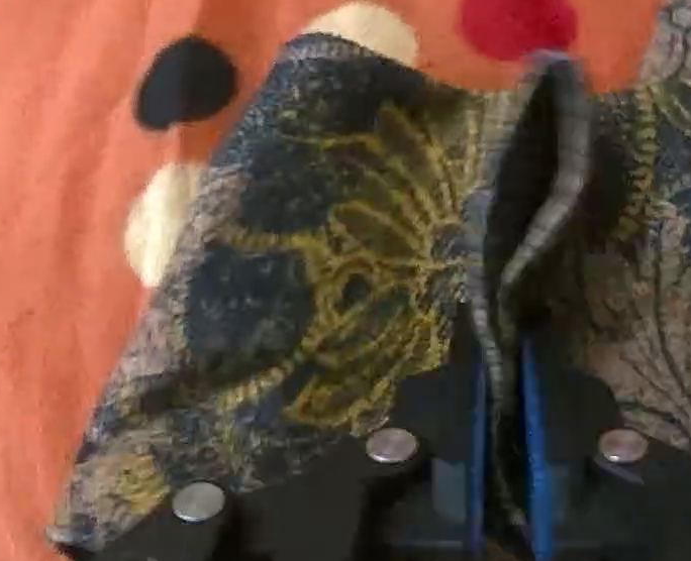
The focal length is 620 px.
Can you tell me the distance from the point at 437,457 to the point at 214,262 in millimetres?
60

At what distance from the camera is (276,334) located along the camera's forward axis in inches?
4.57

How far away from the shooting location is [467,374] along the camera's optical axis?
0.304 feet

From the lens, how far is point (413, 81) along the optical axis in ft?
0.412

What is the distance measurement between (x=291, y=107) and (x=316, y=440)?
0.211ft

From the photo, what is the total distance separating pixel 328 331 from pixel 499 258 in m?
0.036

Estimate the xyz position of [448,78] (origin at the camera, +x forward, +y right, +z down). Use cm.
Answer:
(13.6, 2.3, -4.6)

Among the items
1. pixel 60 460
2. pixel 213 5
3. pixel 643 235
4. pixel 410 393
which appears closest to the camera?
pixel 410 393

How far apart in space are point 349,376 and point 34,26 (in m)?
0.167

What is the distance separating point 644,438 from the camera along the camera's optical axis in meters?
0.073

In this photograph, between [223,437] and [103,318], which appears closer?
[223,437]

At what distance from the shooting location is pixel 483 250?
0.101 metres

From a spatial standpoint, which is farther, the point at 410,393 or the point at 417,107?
the point at 417,107

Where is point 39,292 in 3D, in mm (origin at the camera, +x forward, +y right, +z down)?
(153, -83, 6)

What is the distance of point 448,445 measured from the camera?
79 millimetres

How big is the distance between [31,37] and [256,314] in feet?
0.475

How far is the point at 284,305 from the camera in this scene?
118 millimetres

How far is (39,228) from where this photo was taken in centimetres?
15.9

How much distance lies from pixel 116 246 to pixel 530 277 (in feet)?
0.321

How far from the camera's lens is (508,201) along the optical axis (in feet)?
0.323

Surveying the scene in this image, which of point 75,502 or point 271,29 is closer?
point 75,502

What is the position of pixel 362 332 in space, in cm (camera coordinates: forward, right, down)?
(11.9, 0.3, 1.0)

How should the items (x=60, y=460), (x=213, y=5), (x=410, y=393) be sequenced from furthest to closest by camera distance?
1. (x=213, y=5)
2. (x=60, y=460)
3. (x=410, y=393)
